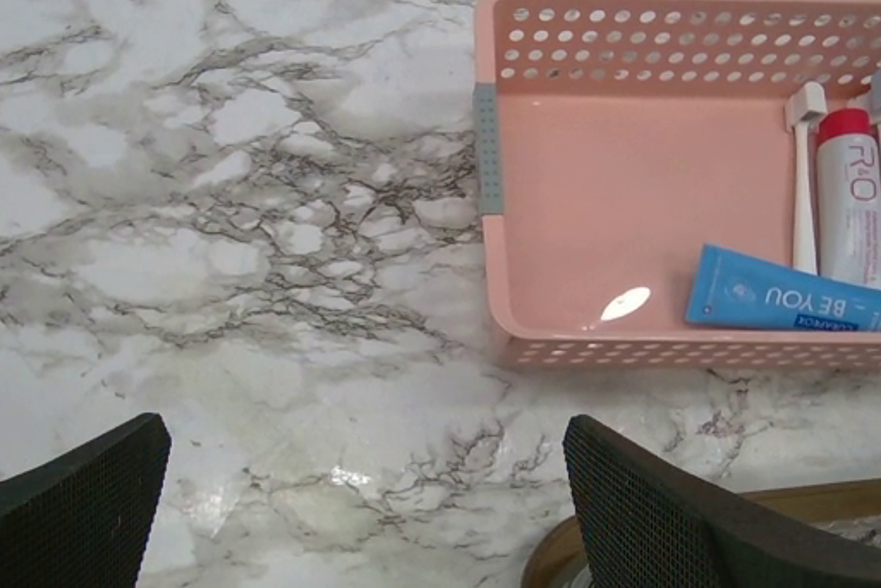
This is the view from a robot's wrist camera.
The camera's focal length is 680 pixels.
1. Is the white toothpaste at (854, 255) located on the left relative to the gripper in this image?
No
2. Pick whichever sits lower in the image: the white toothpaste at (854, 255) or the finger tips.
In the image, the finger tips appear lower than the white toothpaste at (854, 255).
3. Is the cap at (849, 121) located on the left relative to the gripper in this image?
No
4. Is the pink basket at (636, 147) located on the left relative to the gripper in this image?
No
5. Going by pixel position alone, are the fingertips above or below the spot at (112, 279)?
The fingertips appear below the spot at (112, 279) in the picture.
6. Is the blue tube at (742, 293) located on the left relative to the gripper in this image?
No
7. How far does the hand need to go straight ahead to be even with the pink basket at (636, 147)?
30.4 cm along the approach axis.
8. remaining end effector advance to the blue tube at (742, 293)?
Still 18.9 cm.
